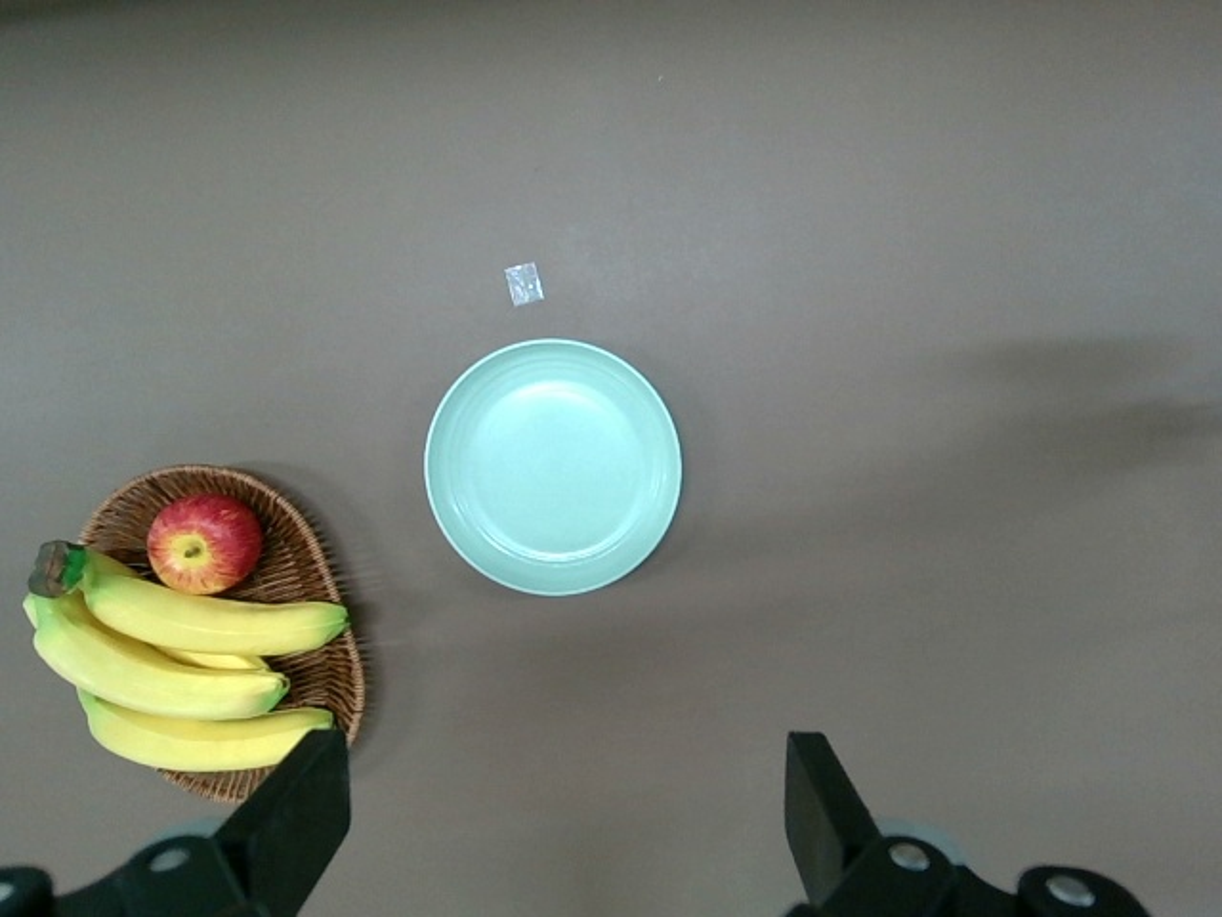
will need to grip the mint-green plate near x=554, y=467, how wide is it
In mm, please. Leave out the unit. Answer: 195
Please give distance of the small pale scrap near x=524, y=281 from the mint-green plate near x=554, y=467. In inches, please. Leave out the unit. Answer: 5.7
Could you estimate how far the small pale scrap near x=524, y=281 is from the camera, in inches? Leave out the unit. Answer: 22.6
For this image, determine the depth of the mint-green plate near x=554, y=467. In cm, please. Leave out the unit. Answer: 58.5
